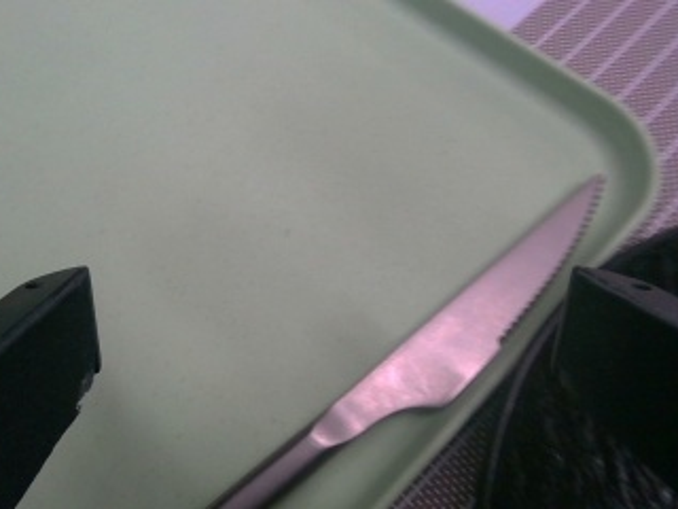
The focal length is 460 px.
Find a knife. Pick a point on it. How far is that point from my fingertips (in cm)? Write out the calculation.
Where the fingertips would meet: pixel (317, 280), depth: about 11.2 cm
Knife: pixel (426, 372), depth: about 14.1 cm
Ahead = object depth - fingertip depth = 14.1 - 11.2 = 2.9 cm
Right of the fingertips: about 3.6 cm
Down from the fingertips: about 3.0 cm
Total distance = sqrt(ahead^2 + right^2 + down^2) = sqrt(2.9^2 + 3.6^2 + 3.0^2) = 5.5 cm
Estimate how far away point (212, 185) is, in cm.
17.3
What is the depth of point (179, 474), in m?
0.138
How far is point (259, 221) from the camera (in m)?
0.166
